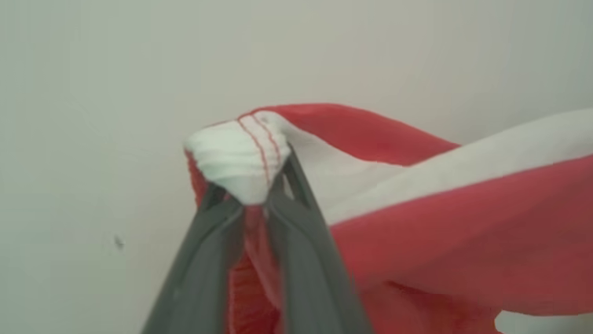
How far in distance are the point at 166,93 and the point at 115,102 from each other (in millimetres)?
32

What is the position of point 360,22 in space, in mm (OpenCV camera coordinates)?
(49, -110, 288)

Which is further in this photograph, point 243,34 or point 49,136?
point 243,34

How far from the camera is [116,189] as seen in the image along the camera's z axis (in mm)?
239

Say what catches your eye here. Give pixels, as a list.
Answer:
- white band (524, 151)

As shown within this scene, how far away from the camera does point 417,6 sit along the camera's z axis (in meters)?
0.309

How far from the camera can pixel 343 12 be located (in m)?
0.278

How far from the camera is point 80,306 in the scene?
0.817 ft

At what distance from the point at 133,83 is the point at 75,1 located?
5.6cm

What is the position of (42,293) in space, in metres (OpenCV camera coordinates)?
(-0.165, 0.083, 0.233)

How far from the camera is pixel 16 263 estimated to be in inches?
8.64

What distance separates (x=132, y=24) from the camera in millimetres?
214

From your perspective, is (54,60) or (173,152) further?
(173,152)

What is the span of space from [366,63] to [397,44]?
0.108 feet

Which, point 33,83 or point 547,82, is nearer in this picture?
point 33,83

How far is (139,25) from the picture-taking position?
215 millimetres

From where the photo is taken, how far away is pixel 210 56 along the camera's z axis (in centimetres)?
24.3

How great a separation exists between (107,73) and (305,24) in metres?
0.138
